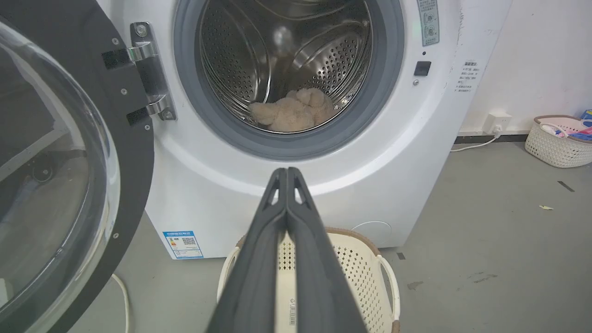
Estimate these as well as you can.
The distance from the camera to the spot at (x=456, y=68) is 33.2cm.
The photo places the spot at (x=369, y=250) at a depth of 46.8cm.
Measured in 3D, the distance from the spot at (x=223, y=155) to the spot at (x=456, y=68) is 41.1cm.
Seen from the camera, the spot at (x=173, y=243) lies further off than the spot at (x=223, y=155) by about 11.1cm.
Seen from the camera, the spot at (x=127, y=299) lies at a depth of 51.7cm.
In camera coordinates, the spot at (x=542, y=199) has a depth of 76.5cm.
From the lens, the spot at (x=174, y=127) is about 38.4cm away.
